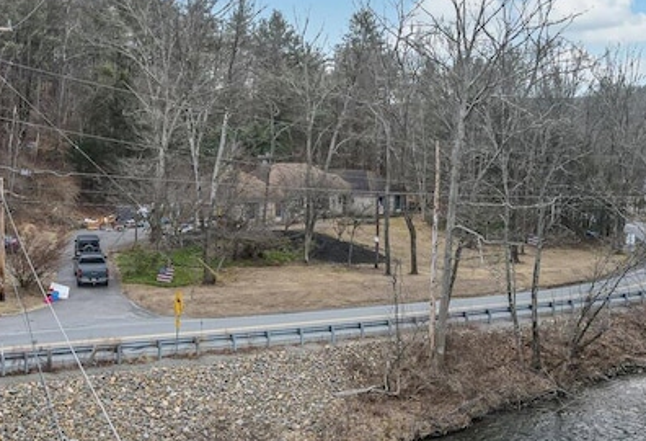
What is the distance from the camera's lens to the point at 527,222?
50067mm

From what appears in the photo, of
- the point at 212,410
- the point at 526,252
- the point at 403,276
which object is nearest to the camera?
the point at 212,410

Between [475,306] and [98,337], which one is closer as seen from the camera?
[98,337]

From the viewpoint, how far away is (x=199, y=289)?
33.9 metres

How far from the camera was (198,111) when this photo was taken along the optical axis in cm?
3964

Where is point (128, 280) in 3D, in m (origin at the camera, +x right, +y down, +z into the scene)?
(-9.37, 2.85, 34.52)

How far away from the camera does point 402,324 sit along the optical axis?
27.6 metres

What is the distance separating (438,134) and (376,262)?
36.7ft

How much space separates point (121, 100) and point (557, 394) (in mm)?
37954

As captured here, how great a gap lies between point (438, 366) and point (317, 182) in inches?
1069

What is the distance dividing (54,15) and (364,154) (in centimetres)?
3080

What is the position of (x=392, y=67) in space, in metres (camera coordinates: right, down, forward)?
(4.28, -9.44, 44.64)

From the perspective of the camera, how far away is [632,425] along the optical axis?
22614mm

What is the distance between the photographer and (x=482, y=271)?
42.7 meters

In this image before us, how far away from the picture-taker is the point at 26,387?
1936cm

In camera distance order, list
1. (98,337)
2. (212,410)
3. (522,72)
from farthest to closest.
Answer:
(522,72) → (98,337) → (212,410)

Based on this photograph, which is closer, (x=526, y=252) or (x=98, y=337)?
(x=98, y=337)

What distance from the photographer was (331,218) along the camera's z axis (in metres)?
55.3

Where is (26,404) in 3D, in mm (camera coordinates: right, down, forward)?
(-7731, 4787, 18762)

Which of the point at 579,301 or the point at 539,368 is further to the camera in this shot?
the point at 579,301

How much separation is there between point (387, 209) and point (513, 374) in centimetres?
1434

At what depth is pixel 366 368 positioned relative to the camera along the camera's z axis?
2426 cm

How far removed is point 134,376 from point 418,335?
416 inches
